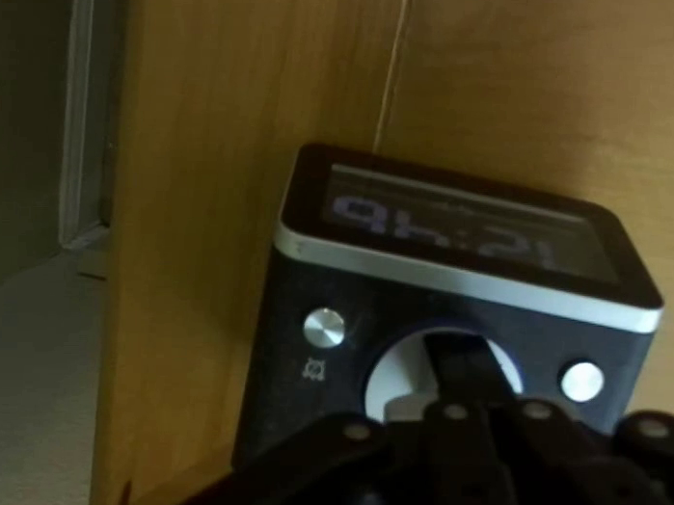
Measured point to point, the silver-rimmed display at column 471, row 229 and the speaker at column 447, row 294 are 27 mm apart.
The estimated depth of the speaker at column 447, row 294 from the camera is 168 mm.
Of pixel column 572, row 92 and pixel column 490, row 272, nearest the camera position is pixel column 490, row 272.
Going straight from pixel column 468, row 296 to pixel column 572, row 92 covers 90 mm.
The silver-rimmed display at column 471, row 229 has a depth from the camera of 188 mm.
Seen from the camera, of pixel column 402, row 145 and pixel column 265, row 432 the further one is pixel column 402, row 145.
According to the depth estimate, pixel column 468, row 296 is 168 mm from the camera.
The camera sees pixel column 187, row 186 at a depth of 234 mm.
